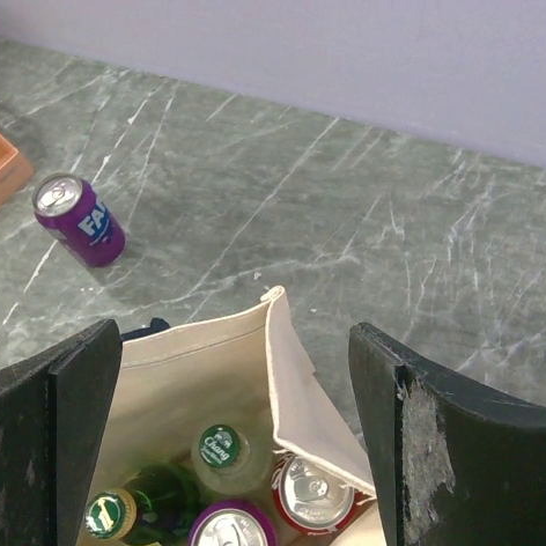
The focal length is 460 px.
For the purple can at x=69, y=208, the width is 6 cm.
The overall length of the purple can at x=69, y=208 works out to 12 cm.
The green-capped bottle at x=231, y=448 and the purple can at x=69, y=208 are 29 cm apart.
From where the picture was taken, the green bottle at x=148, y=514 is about 31 cm away.
